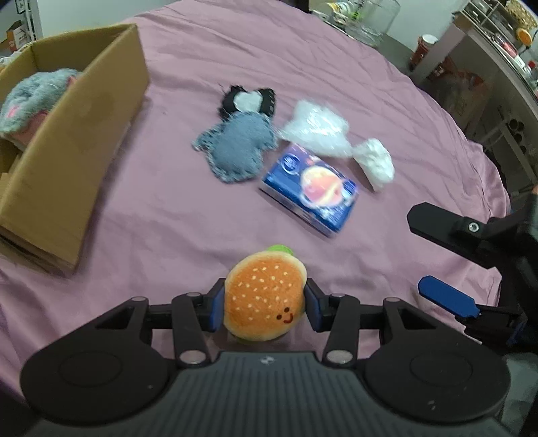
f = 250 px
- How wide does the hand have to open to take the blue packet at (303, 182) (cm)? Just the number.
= 7.1
